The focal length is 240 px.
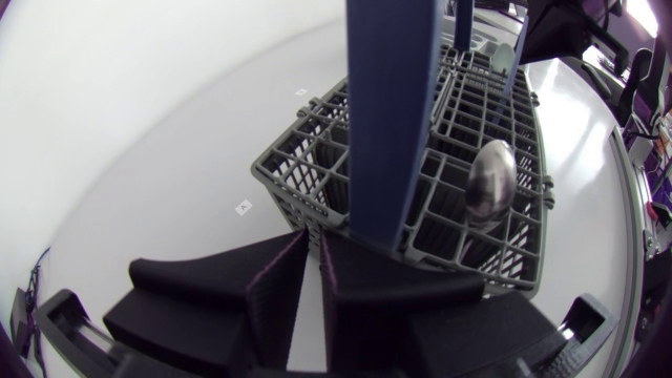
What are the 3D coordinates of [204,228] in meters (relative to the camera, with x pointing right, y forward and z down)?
(-0.139, 0.242, 0.065)

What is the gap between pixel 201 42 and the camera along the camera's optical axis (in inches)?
17.46

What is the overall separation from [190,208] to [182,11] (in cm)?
44.0

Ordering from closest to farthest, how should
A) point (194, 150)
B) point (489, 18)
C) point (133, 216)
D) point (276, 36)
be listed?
point (133, 216) < point (194, 150) < point (276, 36) < point (489, 18)

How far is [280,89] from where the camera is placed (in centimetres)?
41.5

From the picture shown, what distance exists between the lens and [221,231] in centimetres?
23.6

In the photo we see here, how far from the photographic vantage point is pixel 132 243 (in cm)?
23.7

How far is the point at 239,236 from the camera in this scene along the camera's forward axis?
0.230 meters

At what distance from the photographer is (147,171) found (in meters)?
0.330

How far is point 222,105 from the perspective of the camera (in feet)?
1.374

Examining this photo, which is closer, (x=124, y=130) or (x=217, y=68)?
(x=124, y=130)

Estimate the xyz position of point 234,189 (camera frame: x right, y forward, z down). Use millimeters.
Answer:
(-111, 274, 22)

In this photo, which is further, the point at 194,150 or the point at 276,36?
the point at 276,36

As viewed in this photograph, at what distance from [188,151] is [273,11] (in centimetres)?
47.0

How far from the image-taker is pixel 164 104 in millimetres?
442

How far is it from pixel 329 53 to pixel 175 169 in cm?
40.8

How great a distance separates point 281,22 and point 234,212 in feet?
1.920

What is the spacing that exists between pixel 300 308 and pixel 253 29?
2.072 feet

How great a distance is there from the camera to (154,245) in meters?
0.233

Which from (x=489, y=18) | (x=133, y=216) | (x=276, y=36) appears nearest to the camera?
(x=133, y=216)

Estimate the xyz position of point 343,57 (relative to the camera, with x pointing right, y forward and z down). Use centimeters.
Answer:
(3.9, 47.8, -24.9)

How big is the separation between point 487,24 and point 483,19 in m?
0.038
